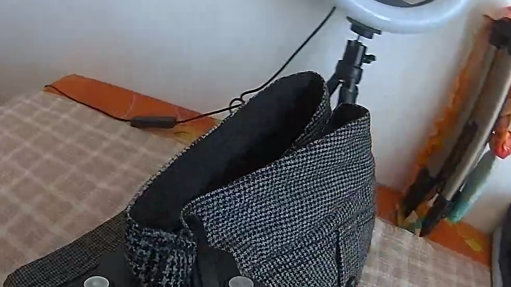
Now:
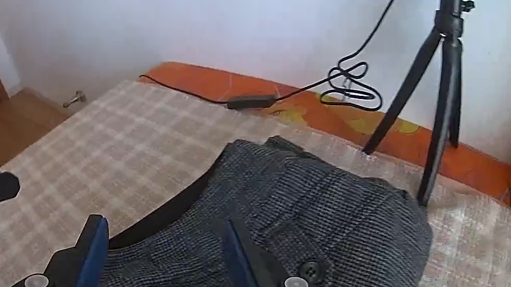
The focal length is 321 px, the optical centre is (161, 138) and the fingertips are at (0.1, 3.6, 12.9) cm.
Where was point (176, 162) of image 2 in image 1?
[83, 173]
